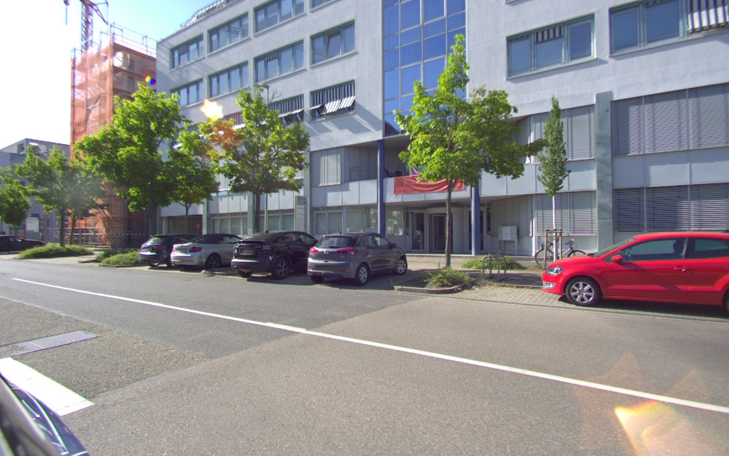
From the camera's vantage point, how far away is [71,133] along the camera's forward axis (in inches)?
1663

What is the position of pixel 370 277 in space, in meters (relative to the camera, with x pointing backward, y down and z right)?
(-11.67, 1.42, 0.19)

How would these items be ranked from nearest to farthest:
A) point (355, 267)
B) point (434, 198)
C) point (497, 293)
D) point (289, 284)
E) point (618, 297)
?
1. point (618, 297)
2. point (497, 293)
3. point (355, 267)
4. point (289, 284)
5. point (434, 198)

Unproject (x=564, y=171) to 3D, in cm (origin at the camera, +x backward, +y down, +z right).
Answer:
(-1365, -191, 688)

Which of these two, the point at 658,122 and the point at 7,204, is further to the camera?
the point at 7,204

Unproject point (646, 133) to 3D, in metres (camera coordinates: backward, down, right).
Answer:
(-15.45, -3.59, 10.99)

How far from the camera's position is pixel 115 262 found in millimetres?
17632

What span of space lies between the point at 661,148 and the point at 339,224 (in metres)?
16.1

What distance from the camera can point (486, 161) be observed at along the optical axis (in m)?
10.4

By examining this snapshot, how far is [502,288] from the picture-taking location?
33.7ft

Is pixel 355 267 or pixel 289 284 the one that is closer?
pixel 355 267

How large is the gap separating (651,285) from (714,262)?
0.98 meters

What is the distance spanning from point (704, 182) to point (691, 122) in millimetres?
2211

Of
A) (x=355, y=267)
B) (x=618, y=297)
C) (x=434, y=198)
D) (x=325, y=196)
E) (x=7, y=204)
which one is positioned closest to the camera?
(x=618, y=297)

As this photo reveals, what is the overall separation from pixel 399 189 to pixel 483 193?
15.0 ft

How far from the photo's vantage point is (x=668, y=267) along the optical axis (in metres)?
7.16

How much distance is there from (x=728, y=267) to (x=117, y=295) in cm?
1234

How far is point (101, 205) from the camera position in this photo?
3664 centimetres

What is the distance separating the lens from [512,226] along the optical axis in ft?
62.7

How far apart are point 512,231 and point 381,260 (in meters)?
9.85

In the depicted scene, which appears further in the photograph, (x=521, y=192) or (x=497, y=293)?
(x=521, y=192)

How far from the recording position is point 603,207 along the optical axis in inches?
637

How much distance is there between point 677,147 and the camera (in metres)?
15.0
